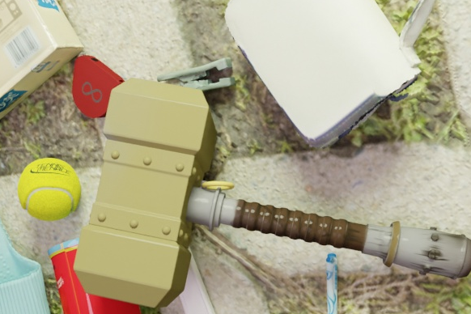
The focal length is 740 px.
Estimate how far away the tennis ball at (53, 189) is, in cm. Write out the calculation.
Opposite edges: (17, 189), (81, 189)
Physical size ≈ 6.7 cm
Apparent size = 81 − 17 = 64 px
Depth = focal length × physical size / apparent size = 740 × 6.7 / 64 = 77.5 cm
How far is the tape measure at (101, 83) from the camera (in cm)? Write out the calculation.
Opposite edges: (91, 55), (91, 118)
Physical size ≈ 6.3 cm
Apparent size = 118 − 55 = 63 px
Depth = focal length × physical size / apparent size = 740 × 6.3 / 63 = 74.0 cm
